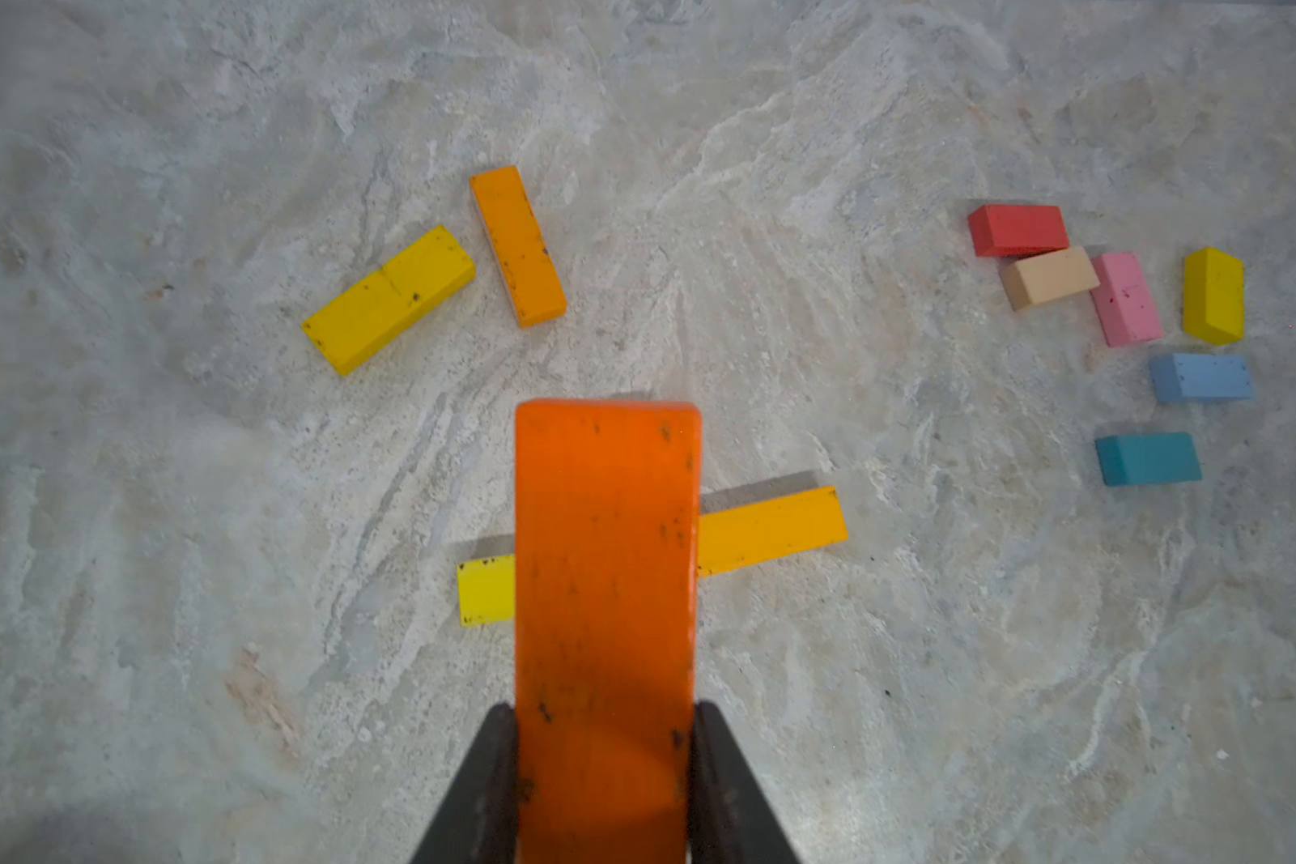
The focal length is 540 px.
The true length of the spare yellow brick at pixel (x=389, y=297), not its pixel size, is 0.088 metres.
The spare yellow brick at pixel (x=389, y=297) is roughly 0.033 metres across.
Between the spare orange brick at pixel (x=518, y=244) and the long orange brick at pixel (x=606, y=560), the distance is 0.252 metres.
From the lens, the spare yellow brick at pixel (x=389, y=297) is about 0.286 metres away.
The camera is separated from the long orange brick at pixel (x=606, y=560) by 0.084 metres.
